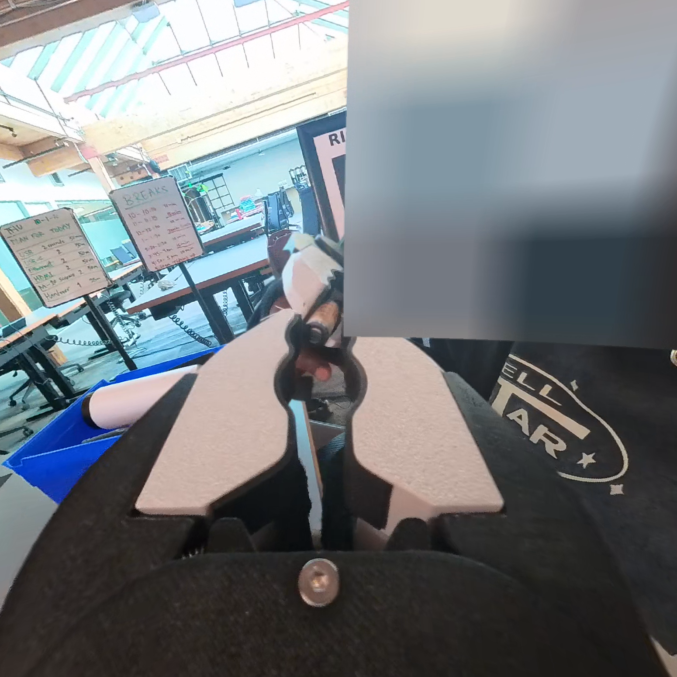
Tell me the distance from the viewpoint to the surface at (x=56, y=396). Measure in feet. Leave out the unit. Answer: 9.3
Tell me the distance from the viewpoint to the surface at (x=170, y=202). Measure in feet. Leave out the unit. Answer: 4.5
Tell me the distance from the viewpoint to the surface at (x=37, y=18). Measure in feet. Leave out the unit. Answer: 9.9
Tell me the distance from the viewpoint to the surface at (x=89, y=315). Measure in feet. Leave out the unit. Answer: 12.1
Tell me the distance from the viewpoint to the surface at (x=221, y=36). Measure in feet. Leave out the unit. Answer: 15.8
